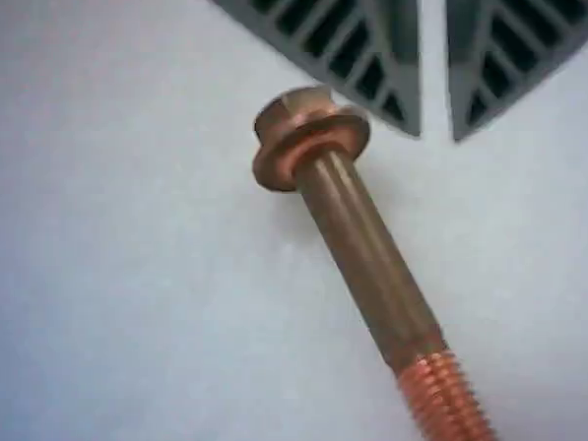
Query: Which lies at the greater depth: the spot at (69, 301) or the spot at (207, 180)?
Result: The spot at (69, 301) is the farther one.
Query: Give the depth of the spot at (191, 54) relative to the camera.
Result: 0.141 meters, roughly.
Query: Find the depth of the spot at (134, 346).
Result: 0.208 meters or so.
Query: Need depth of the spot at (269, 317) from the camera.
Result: Looks like 0.200 meters.
